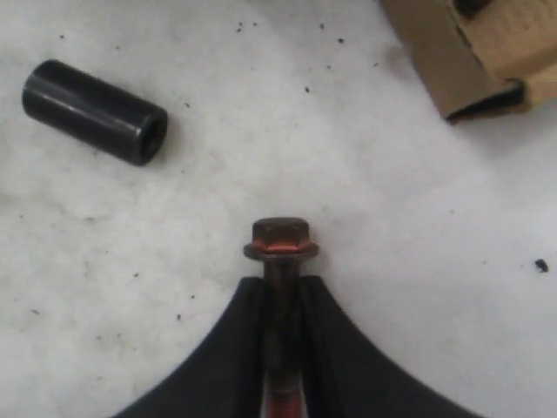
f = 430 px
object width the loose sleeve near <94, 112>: 1.7 cm
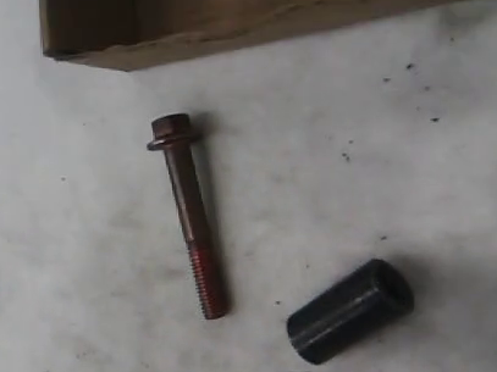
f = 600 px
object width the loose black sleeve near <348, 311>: 1.7 cm
